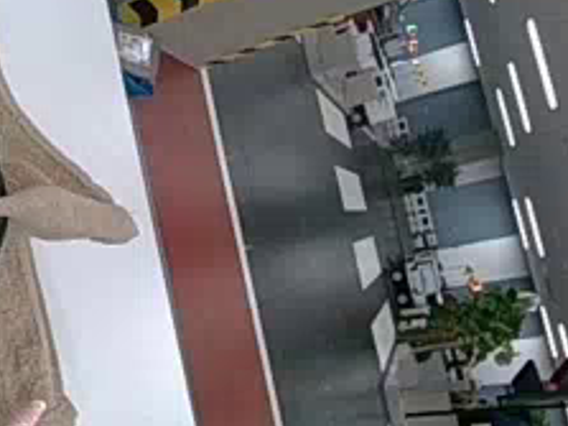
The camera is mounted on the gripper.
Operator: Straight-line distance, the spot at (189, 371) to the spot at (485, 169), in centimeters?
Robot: 1200.2 centimeters
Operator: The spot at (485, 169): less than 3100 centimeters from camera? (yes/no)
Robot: Yes
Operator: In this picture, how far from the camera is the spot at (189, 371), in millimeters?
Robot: 2323 millimeters
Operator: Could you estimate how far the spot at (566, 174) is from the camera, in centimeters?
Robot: 788.3 centimeters
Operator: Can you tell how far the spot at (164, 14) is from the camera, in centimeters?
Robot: 216.4 centimeters
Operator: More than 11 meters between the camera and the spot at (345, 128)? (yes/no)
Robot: No
